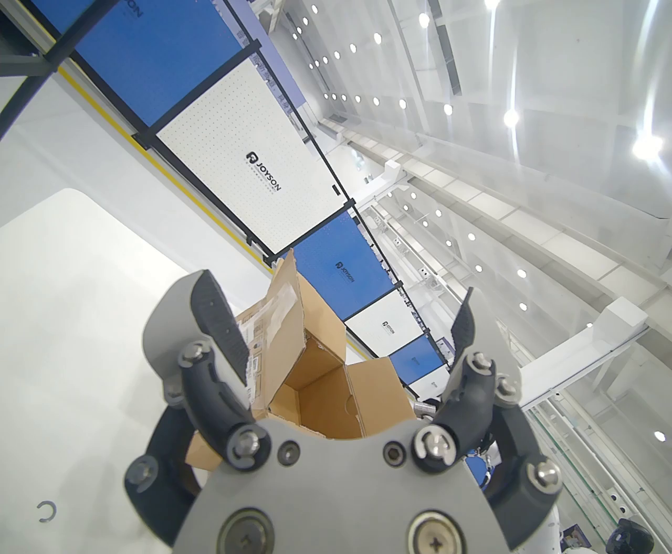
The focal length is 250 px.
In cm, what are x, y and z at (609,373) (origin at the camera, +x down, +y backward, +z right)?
(232.3, -546.4, 637.1)

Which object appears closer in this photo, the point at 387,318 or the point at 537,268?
the point at 387,318

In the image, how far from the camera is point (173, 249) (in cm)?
159.5

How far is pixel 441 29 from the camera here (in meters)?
4.77

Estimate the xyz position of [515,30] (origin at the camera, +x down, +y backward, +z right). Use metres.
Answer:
(-4.161, -3.771, 2.895)

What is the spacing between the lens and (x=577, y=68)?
3.43 metres

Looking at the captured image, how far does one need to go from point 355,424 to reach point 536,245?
6871 millimetres

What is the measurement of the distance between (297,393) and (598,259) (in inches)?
265.52

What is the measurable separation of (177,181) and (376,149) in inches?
302.69

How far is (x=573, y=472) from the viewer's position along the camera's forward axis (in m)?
5.53

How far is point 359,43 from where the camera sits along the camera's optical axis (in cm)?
668.8

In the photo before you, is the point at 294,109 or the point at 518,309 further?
the point at 518,309

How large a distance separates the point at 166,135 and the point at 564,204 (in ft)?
23.18

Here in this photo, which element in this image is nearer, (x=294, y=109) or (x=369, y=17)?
(x=294, y=109)

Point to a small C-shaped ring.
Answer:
(48, 511)

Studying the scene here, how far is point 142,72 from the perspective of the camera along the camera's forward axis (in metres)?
1.69

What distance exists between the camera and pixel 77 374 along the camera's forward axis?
0.29m

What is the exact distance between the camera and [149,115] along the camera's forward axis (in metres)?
1.85
